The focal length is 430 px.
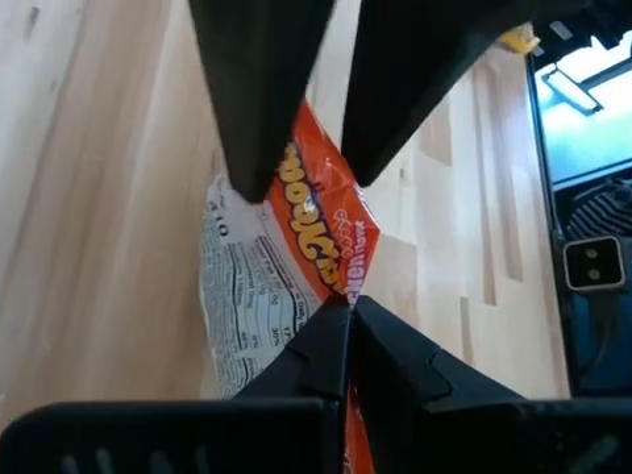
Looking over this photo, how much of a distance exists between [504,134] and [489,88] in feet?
0.153

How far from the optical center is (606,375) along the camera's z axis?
35.0 cm

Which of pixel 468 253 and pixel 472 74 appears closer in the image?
pixel 468 253

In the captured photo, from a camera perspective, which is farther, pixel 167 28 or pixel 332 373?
pixel 167 28

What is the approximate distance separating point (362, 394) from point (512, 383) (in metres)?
0.261

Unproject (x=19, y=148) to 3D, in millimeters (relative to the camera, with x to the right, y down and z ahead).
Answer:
(-109, -33, 154)

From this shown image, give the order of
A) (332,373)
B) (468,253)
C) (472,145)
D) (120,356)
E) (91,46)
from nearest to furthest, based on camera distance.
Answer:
(332,373) < (120,356) < (91,46) < (468,253) < (472,145)

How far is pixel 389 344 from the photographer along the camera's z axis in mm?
76

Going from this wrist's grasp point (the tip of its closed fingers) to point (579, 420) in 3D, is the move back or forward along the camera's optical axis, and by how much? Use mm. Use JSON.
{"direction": "back", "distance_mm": 75}

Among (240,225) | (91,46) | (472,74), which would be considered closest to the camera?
(240,225)

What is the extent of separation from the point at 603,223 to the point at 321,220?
1414 mm

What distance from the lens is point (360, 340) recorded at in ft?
0.293

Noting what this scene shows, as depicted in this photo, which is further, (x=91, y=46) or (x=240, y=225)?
(x=91, y=46)

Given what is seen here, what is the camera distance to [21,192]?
0.495 feet

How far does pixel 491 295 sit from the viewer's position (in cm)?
31.7

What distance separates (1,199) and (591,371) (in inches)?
16.52

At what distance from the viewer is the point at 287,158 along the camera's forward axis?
0.111 metres

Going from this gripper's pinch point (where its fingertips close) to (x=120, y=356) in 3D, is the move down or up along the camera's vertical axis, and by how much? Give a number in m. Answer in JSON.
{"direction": "down", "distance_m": 0.025}

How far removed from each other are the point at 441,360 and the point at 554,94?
9.157 feet

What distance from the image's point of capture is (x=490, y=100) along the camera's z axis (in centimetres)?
39.5

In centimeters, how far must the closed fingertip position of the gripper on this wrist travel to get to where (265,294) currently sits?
2.5

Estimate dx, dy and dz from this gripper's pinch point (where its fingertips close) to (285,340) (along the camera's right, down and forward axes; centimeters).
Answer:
(-1.7, 0.8, 0.7)

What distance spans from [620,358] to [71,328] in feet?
1.290

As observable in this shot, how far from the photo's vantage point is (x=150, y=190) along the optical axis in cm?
18.1

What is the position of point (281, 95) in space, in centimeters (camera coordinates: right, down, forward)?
(-0.7, -2.9, 8.8)

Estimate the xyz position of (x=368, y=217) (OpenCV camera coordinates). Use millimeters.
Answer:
(13, -5, 107)

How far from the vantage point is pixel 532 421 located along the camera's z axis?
0.114 feet
